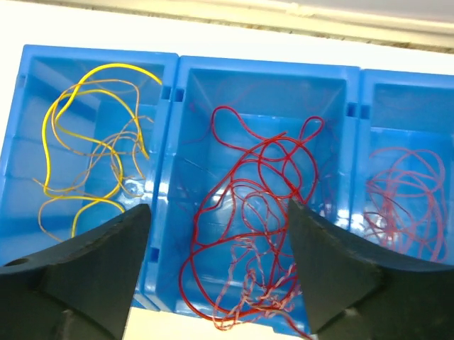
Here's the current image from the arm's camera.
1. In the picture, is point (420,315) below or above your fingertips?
Below.
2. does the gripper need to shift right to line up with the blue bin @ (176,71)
No.
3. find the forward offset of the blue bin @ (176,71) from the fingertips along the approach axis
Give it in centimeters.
14.1 centimeters.
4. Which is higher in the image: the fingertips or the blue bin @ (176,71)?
The blue bin @ (176,71).
